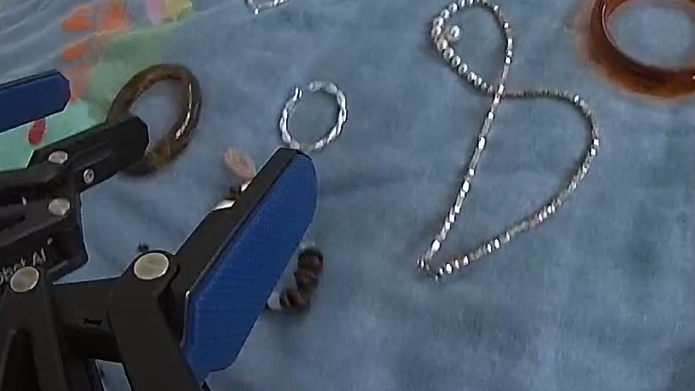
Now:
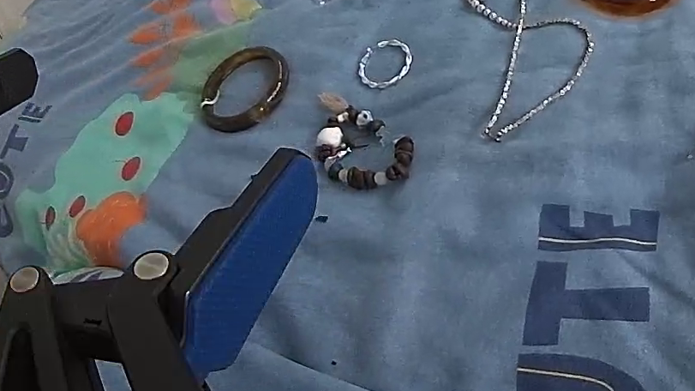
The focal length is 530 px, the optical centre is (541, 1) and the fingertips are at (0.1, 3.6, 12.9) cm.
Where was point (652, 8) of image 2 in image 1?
out of view
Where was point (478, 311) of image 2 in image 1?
out of view
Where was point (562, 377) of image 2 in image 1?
out of view
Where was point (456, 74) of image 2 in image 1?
[398, 157]
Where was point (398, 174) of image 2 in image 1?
[294, 303]
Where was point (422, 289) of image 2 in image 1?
out of view
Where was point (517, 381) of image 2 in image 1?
out of view
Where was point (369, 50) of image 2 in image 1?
[298, 92]
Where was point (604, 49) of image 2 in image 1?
[615, 151]
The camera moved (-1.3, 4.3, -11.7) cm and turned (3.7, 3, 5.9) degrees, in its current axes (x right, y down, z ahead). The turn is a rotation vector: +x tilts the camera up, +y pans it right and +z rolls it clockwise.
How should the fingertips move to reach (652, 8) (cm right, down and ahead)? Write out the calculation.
Match in image 1: out of view, so can't triangulate
Depth by eye ≈ 34.5 cm
Right of the camera ≈ 7.4 cm
Down from the camera ≈ 0.5 cm
Offset = (right, down, depth) - fingertips = (7.4, 0.5, 34.5) - (0.1, 3.6, 12.9) = (7.3, -3.1, 21.6) cm
If I closed now, would that point be between the fingertips? no
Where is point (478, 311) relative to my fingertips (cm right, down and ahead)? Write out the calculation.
Match in image 1: out of view, so can't triangulate
Depth by eye ≈ 21.7 cm
Right of the camera ≈ -3.0 cm
Down from the camera ≈ 14.6 cm
Offset = (right, down, depth) - fingertips = (-3.0, 14.6, 21.7) - (0.1, 3.6, 12.9) = (-3.1, 11.0, 8.8) cm
If I closed now, would that point be between the fingertips? no
